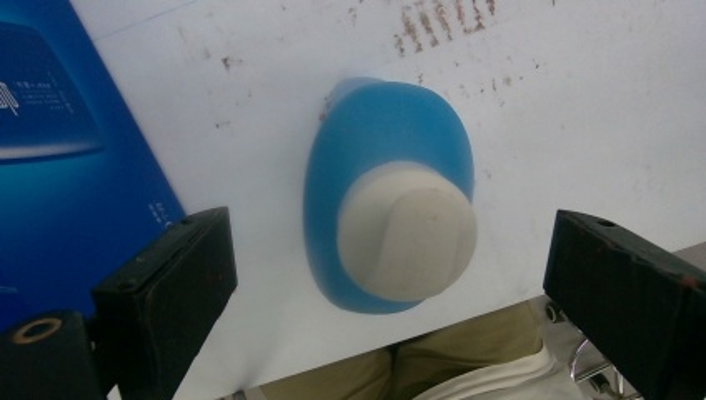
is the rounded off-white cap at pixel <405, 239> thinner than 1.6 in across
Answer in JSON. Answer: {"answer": true}
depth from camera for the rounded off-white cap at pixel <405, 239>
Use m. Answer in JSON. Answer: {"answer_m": 0.075}
